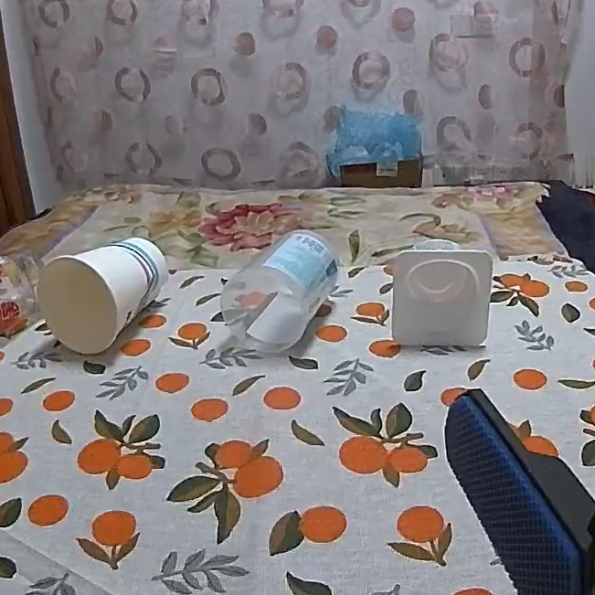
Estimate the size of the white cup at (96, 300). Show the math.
Physical size ≈ 9.1 cm
Opposite edges: (41, 314), (160, 284)
Apparent size = sqrt((160 - 41)^2 + (314 - 284)^2) = 123 px
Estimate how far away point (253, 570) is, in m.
0.20
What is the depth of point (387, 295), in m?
0.41
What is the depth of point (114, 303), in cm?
36.0
